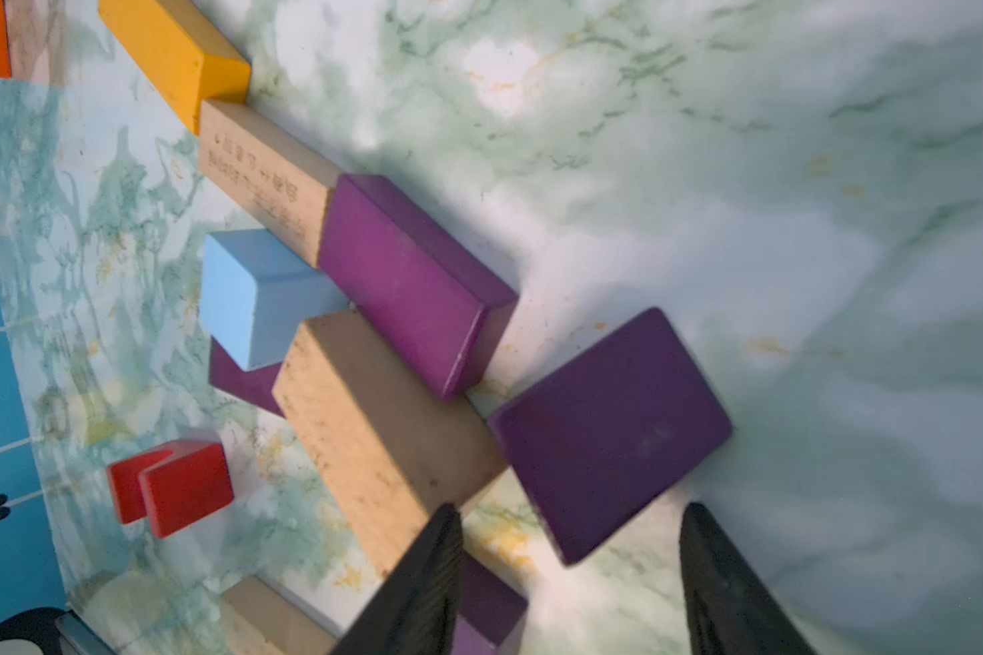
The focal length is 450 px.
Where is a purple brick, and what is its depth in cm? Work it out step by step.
Position in the image: (611, 428)
Endpoints: (526, 493), (702, 375)
Size in the image = sqrt((702 - 526)**2 + (493 - 375)**2) = 212 px
True size ~ 4.1 cm
Distance = focal length * true size / size in the image = 450 * 4.1 / 212 = 8.7 cm
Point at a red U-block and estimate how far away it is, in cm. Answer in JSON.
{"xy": [171, 484], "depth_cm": 19.6}
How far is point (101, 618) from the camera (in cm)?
36.1
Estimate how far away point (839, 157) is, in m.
0.079
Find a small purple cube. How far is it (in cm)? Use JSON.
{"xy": [487, 628], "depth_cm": 11.8}
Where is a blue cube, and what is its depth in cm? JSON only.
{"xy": [260, 289], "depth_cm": 12.3}
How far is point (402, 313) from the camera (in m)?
0.119
